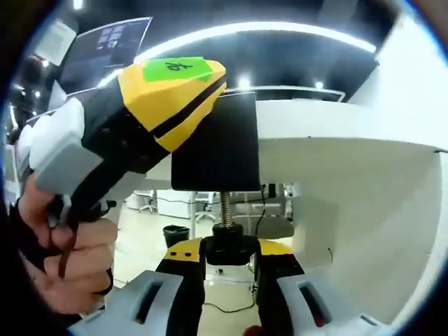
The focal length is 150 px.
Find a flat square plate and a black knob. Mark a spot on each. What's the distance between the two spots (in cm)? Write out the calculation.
Flat square plate: pixel (217, 143), depth: about 8.4 cm
Black knob: pixel (227, 249), depth: about 8.7 cm
Offset across the image: about 6.8 cm
Depth offset = 8.7 - 8.4 = 0.3 cm
Straight-line distance = sqrt(offset across the image^2 + depth offset^2) = sqrt(6.8^2 + 0.3^2) = 6.8 cm
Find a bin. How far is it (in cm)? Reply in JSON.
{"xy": [172, 234], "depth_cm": 113.8}
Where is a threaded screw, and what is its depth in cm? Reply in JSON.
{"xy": [225, 208], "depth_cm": 9.8}
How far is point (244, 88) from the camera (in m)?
2.95
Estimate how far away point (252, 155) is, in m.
0.08
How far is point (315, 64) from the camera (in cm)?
196.7
